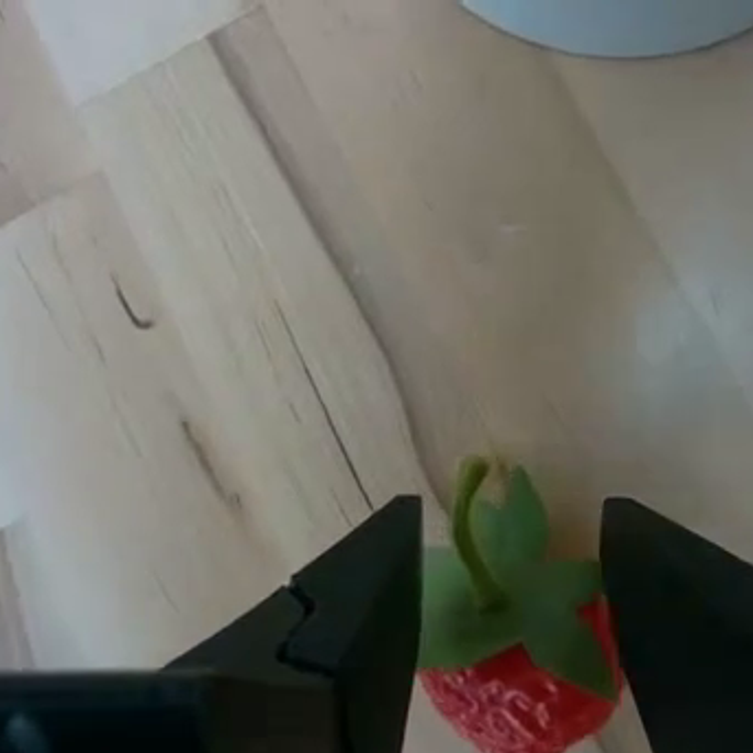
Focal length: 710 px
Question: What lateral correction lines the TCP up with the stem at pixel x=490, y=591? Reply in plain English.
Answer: Maybe 3 millimetres left.

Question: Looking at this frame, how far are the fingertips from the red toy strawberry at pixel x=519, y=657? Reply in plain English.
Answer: About 20 millimetres from the red toy strawberry at pixel x=519, y=657.

